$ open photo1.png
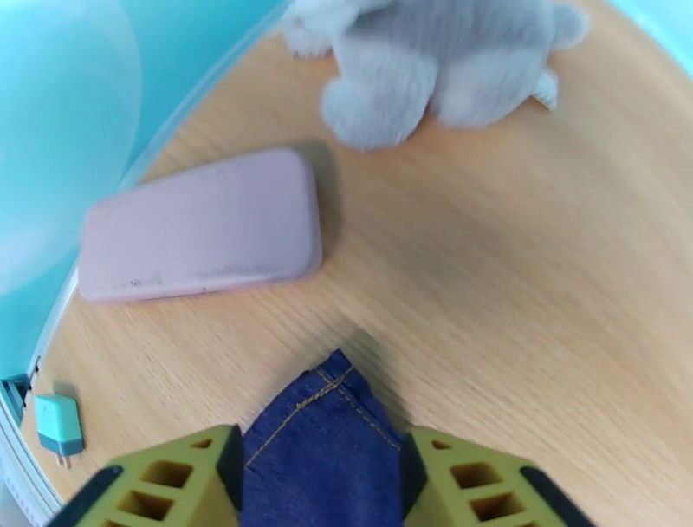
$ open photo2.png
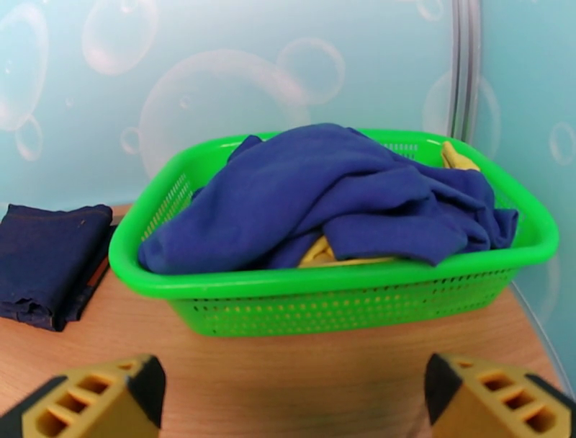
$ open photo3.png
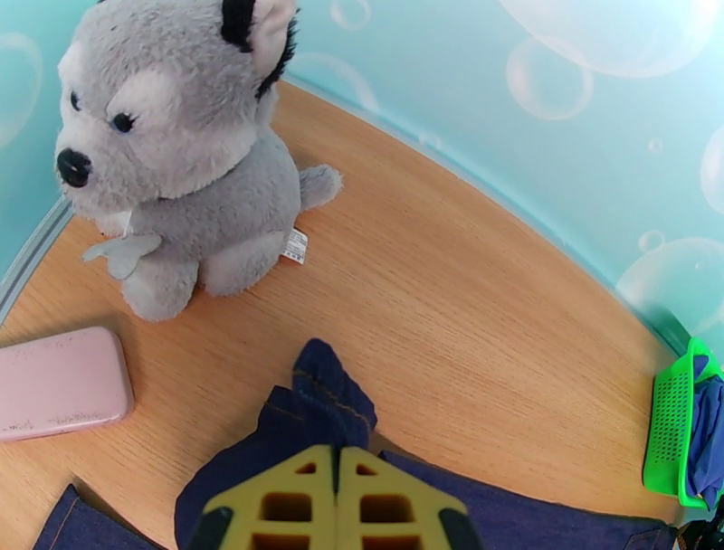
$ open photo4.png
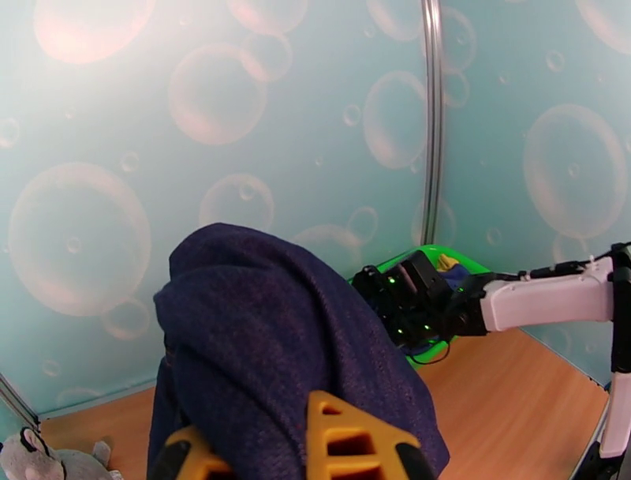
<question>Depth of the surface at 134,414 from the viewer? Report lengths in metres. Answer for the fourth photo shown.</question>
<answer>0.542 m</answer>
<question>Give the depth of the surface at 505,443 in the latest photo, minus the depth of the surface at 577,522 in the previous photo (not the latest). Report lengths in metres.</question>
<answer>0.116 m</answer>
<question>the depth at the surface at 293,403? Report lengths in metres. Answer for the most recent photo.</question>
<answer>0.069 m</answer>
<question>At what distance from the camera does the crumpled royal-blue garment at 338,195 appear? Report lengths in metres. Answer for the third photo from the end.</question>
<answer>0.170 m</answer>
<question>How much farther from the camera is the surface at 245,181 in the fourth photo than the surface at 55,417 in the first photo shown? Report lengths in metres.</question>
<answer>0.414 m</answer>
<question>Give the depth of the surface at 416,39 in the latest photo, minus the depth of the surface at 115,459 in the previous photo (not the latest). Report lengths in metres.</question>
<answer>0.456 m</answer>
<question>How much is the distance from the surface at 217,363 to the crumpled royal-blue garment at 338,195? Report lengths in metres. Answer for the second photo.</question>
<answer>0.160 m</answer>
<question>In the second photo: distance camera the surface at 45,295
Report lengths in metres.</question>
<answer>0.218 m</answer>
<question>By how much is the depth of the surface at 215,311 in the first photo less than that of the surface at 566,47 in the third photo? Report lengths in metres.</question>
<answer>0.069 m</answer>
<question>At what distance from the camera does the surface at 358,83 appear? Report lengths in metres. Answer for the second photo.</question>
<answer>0.412 m</answer>
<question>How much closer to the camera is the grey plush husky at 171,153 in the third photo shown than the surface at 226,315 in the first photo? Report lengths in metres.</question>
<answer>0.062 m</answer>
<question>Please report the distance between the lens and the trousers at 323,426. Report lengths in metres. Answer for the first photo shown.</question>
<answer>0.178 m</answer>
